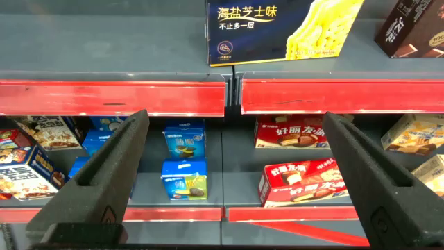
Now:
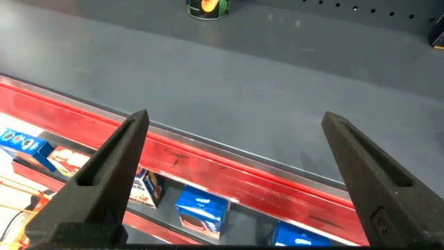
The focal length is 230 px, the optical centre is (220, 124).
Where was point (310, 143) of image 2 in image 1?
[97, 60]
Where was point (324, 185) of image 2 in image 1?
[100, 78]
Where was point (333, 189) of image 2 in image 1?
[106, 79]
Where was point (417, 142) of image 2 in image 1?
[174, 44]
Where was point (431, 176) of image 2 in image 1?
[174, 58]
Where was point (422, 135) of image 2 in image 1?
[178, 40]
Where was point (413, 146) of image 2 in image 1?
[170, 47]
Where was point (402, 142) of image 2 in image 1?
[164, 46]
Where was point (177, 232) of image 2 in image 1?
hidden
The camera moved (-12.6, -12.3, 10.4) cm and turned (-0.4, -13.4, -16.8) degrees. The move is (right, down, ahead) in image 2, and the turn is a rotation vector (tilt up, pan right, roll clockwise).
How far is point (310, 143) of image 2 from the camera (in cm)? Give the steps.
Match in image 1: (97, 60)
Lens distortion: small
With the camera's turn undone = (97, 60) rotated by (0.4, 13.4, 16.8) degrees = (180, 41)
Disparity in x = 180 - 310 = -130 px
Pixels from centre = 180 - 220 = -40 px
Depth = (focal length * move right - pixels from centre * move ahead) / disparity = (230 * (-12.6) - (-40) * 10.4) / (-130) = (-2898 - (-416)) / (-130) = -2482 / (-130) = 19.1 cm
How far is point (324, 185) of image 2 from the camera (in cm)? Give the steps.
Match in image 1: (100, 78)
Lens distortion: small
With the camera's turn undone = (100, 78) rotated by (0.4, 13.4, 16.8) degrees = (178, 57)
Disparity in x = 178 - 324 = -146 px
Pixels from centre = 178 - 220 = -42 px
Depth = (focal length * move right - pixels from centre * move ahead) / disparity = (230 * (-12.6) - (-42) * 10.4) / (-146) = (-2898 - (-436.8)) / (-146) = -2461.2 / (-146) = 16.9 cm
